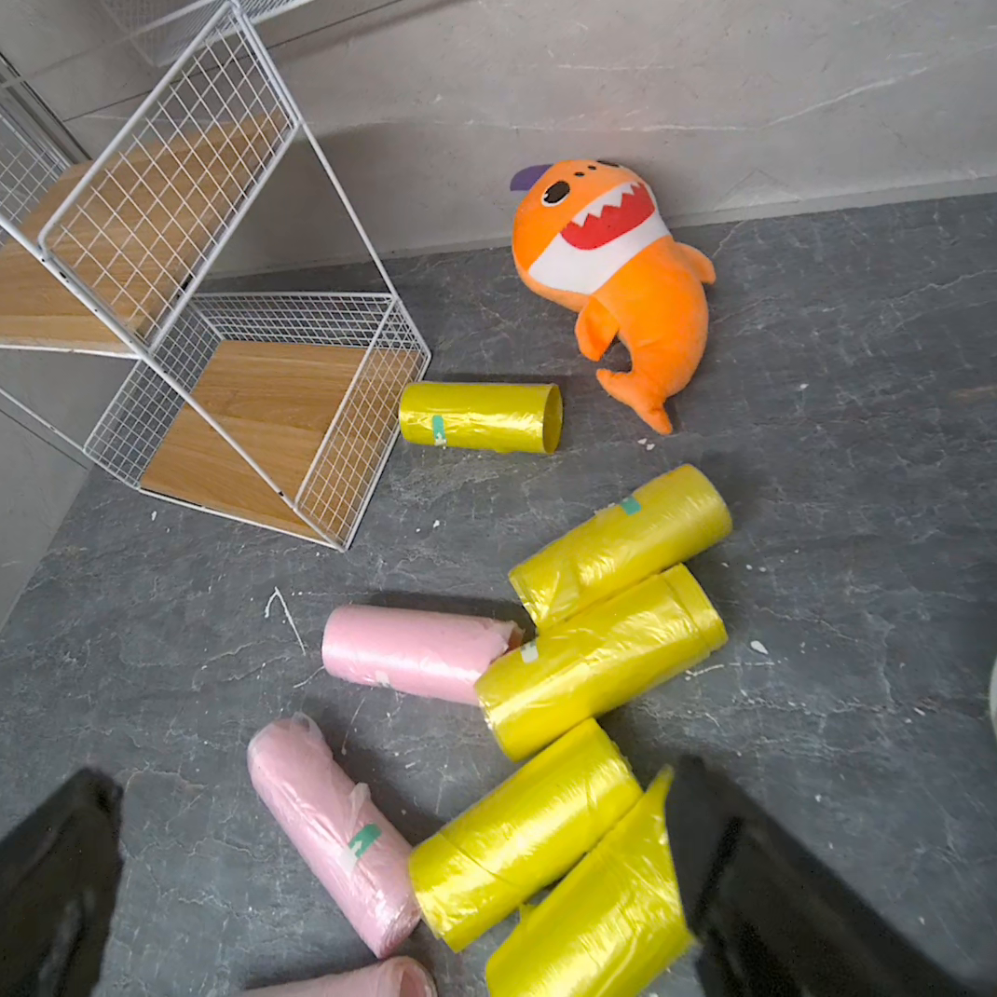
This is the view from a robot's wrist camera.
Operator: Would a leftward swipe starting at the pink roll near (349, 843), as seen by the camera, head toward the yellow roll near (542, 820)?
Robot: no
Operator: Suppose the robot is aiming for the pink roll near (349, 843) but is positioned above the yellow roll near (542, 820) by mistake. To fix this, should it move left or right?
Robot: left
